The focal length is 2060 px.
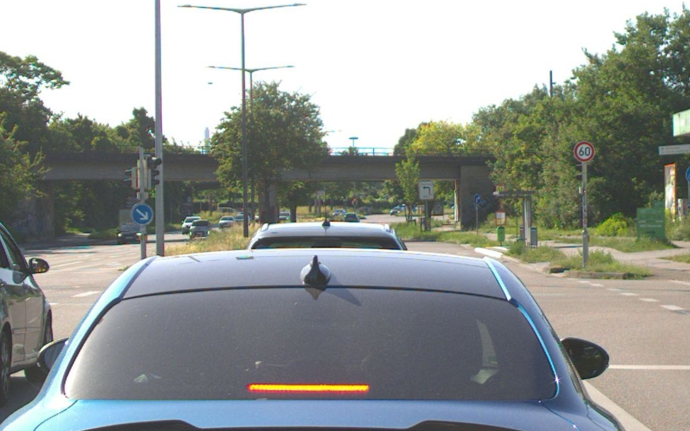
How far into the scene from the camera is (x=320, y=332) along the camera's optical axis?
5059 mm

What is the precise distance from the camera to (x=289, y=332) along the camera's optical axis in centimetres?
502

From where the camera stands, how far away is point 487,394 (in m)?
5.09

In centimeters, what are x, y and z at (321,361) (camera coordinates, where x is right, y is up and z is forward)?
(-5, -34, 488)

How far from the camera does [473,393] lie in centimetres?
501

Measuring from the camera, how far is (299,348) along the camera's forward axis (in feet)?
15.4

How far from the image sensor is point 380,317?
16.4ft

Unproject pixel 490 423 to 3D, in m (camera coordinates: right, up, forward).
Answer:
(0.35, -0.50, 4.94)

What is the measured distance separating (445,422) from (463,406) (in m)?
0.11

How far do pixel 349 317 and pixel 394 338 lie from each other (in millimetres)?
122

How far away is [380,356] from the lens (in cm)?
511

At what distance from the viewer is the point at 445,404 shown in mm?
4718

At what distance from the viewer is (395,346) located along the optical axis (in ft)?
16.5

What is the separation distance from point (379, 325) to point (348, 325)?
76mm

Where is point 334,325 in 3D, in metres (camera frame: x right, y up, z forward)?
(-0.03, -0.27, 5.08)
